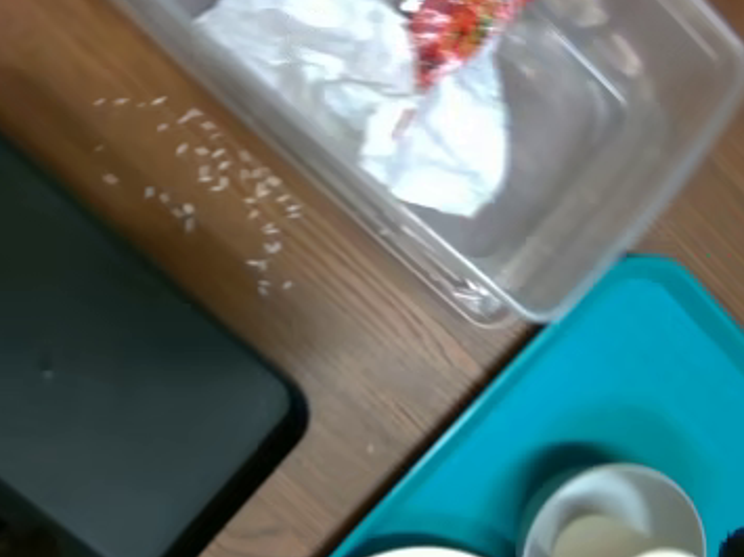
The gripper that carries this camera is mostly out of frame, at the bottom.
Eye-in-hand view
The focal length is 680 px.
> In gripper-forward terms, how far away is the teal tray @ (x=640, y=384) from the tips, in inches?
12.7 in
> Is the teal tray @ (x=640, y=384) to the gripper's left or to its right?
right
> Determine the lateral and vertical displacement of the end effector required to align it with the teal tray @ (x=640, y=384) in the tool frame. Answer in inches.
right 6.6 in, down 6.8 in
